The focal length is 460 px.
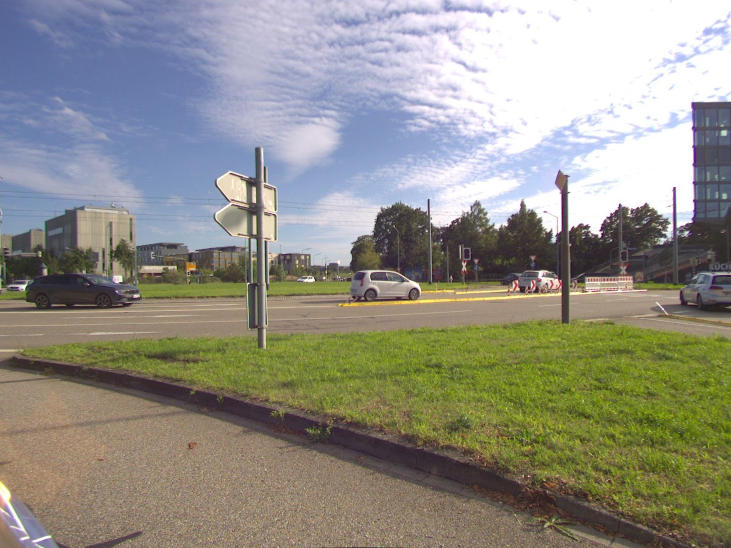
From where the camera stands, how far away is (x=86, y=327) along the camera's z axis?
1291cm

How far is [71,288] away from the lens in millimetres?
19142

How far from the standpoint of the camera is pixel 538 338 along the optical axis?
8893 millimetres

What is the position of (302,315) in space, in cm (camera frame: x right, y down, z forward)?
(-214, 137, 1548)

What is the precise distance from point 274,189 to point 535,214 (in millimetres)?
66196

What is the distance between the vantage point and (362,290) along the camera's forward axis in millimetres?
21437

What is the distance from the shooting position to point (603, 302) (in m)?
21.0

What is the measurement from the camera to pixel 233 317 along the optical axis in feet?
50.4

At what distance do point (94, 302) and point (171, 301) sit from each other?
402 centimetres

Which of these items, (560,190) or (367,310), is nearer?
(560,190)

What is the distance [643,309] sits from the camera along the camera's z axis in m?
17.3

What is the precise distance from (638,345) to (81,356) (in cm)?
929

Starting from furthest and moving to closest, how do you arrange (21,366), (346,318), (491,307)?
(491,307), (346,318), (21,366)

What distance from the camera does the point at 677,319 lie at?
13778 millimetres

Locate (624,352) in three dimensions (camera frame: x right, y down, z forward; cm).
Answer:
(408, 120, 716)

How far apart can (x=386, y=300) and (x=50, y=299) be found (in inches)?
575

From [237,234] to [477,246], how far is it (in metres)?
68.4

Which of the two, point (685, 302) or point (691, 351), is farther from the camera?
point (685, 302)

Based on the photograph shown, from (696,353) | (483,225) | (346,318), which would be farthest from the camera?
(483,225)

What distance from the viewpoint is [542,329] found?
9783 millimetres

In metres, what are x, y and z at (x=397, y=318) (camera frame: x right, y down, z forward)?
(1.02, 1.39, 14.42)

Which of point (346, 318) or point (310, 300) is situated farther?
point (310, 300)

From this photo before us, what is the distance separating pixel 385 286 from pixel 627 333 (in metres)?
13.4
